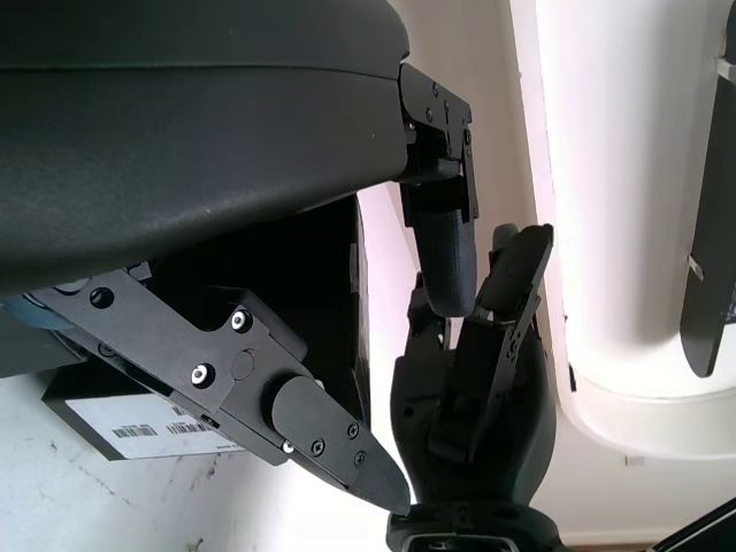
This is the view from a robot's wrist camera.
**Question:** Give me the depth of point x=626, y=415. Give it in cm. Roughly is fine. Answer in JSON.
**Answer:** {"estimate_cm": 137}

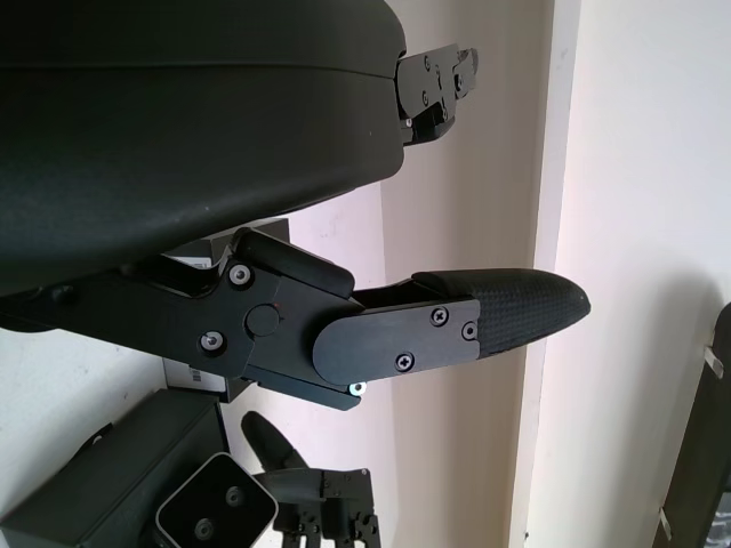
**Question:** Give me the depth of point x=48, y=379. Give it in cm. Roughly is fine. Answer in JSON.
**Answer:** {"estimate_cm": 18}

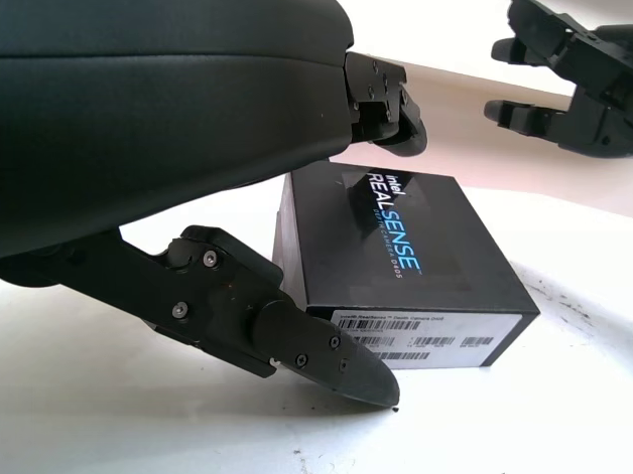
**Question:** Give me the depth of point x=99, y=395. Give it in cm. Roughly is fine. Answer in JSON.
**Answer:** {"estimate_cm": 14}

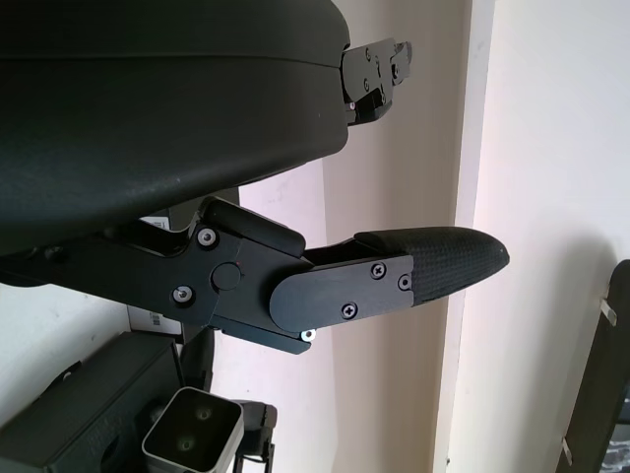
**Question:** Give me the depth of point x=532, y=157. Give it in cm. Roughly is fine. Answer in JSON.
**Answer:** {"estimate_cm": 20}

